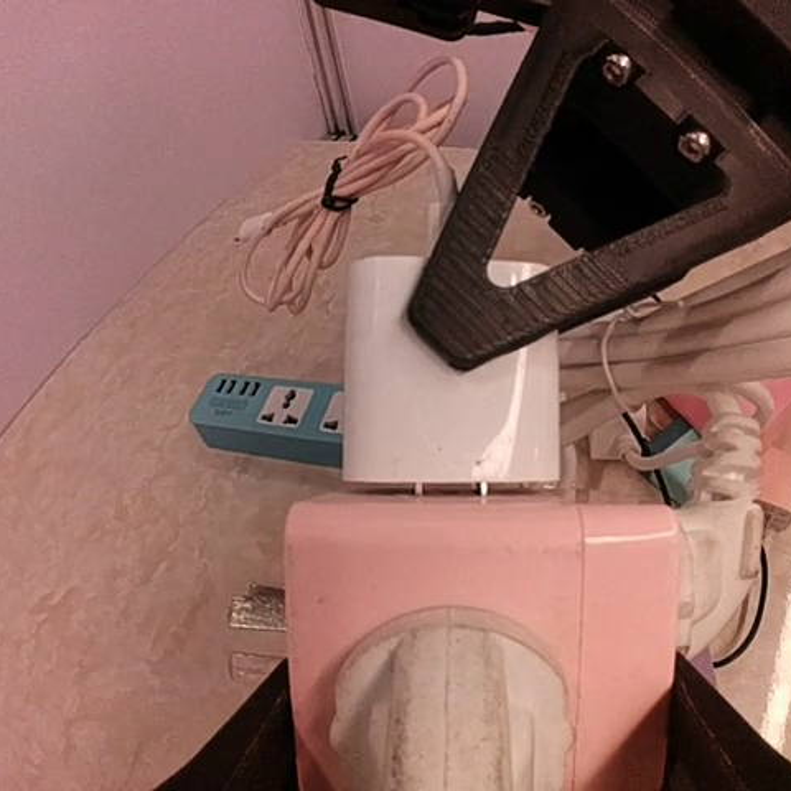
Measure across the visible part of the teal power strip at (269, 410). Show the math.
Real size ~ 5.6 cm
Edges: (263, 456), (274, 379)
Apparent size = sqrt((274 - 263)**2 + (456 - 379)**2) = 78 px
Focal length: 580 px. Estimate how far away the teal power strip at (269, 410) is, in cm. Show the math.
Distance = focal length * real size / apparent size = 580 * 5.6 / 78 = 41.6 cm
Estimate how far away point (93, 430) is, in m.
0.436
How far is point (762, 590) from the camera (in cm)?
30.1
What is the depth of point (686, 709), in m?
0.077
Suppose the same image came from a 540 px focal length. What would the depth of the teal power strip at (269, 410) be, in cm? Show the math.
Distance = focal length * real size / apparent size = 540 * 5.6 / 78 = 38.8 cm
